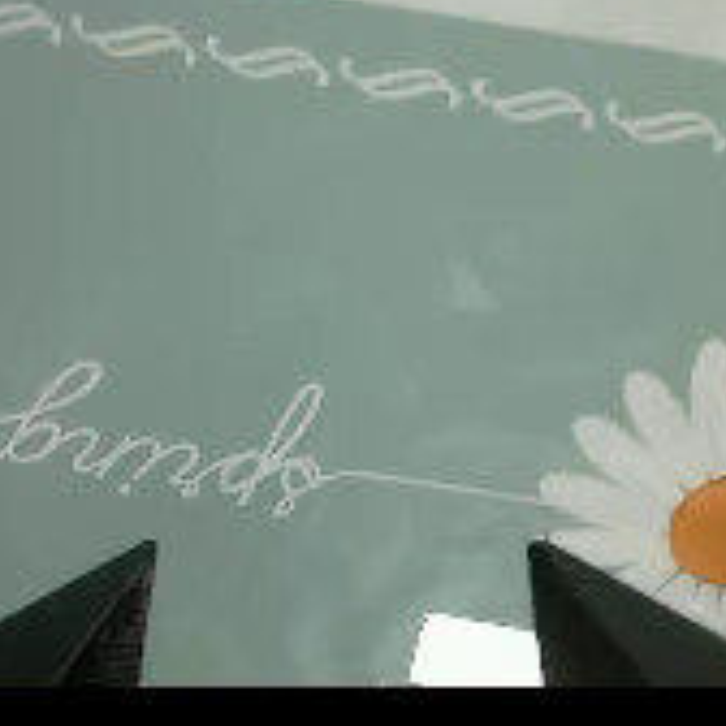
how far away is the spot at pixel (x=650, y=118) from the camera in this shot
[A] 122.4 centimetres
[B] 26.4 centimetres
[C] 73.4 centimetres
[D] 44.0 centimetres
[B] 26.4 centimetres
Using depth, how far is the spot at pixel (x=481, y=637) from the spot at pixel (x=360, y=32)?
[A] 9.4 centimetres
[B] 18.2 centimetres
[B] 18.2 centimetres
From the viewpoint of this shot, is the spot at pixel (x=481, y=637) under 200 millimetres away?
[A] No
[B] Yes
[A] No
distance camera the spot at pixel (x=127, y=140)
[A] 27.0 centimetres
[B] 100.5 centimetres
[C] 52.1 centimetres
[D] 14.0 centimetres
[A] 27.0 centimetres
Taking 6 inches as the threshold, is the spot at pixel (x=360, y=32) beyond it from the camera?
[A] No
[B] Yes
[B] Yes
